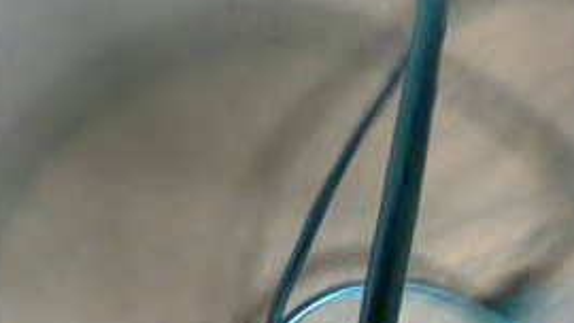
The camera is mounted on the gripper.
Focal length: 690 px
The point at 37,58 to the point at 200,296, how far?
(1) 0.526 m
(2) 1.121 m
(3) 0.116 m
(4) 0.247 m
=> 3
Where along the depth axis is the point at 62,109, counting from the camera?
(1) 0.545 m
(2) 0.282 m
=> 2
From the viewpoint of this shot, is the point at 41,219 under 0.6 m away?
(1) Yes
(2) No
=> 1
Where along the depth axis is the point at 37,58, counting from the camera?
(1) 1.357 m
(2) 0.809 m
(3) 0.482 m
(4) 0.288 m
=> 4
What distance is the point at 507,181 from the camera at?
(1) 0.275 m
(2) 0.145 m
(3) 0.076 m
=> 1
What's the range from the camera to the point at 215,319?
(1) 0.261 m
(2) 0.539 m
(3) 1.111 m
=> 1
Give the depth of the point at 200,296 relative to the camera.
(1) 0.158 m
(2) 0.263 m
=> 2
